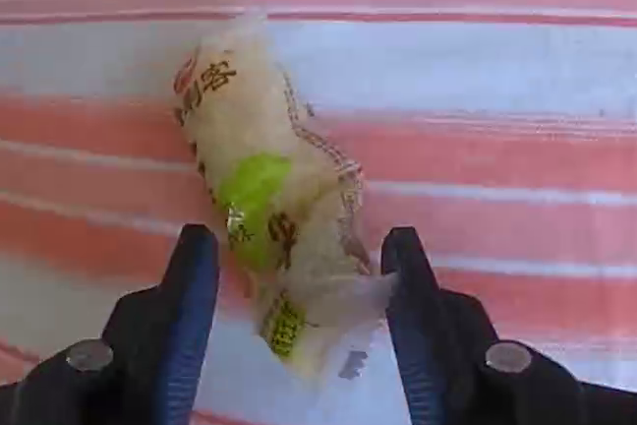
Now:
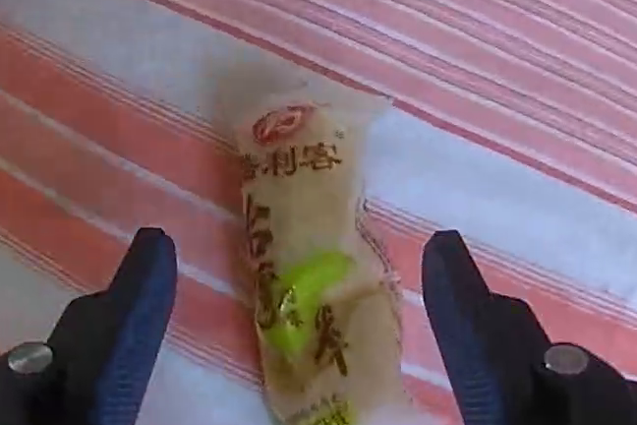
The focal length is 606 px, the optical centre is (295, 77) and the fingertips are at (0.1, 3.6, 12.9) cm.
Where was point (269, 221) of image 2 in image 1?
[199, 154]
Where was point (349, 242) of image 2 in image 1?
[279, 145]
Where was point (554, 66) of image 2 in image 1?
out of view
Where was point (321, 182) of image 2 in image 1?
[228, 99]
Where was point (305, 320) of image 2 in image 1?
[255, 231]
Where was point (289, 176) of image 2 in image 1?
[199, 106]
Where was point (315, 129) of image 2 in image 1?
[207, 56]
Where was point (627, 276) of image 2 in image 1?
[623, 93]
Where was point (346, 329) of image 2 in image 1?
[302, 231]
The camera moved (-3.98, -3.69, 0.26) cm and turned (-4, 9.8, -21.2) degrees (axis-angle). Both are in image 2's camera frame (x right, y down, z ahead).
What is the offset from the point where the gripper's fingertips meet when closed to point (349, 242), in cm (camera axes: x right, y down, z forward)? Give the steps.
Same point in image 1: (279, 145)
Lens distortion: small
Without the rotation = (279, 145) rotated by (4, -9.8, 21.2) degrees = (160, 75)
Shift in x = 160 − 349 = -189 px
Pixels from centre = 160 − 295 = -135 px
Depth = (focal length × move right − pixels from centre × move ahead) / shift = (606 × (-3.98) − (-135) × 0.26) / (-189) = (-2411.88 − (-35.1)) / (-189) = -2376.78 / (-189) = 12.6 cm
Right of the camera = (x − centre x) × depth / focal length = (349 − 295) × 12.6 / 606 = 1.1 cm
Down from the camera = (y − centre y) × depth / focal length = (242 − 77) × 12.6 / 606 = 3.4 cm
Offset = (right, down, depth) − fingertips = (1.1, 3.4, 12.6) − (0.1, 3.6, 12.9) = (1.0, -0.2, -0.3) cm
Is that point where the fingertips would close? yes
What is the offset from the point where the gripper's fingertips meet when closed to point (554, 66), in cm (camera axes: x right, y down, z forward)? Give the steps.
Same point in image 1: out of view, so can't triangulate
Depth ≈ 17.2 cm
Right of the camera ≈ 7.9 cm
Down from the camera ≈ -0.3 cm
Offset = (right, down, depth) − fingertips = (7.9, -0.3, 17.2) − (0.1, 3.6, 12.9) = (7.8, -3.9, 4.3) cm
Is that point where the fingertips would close? no
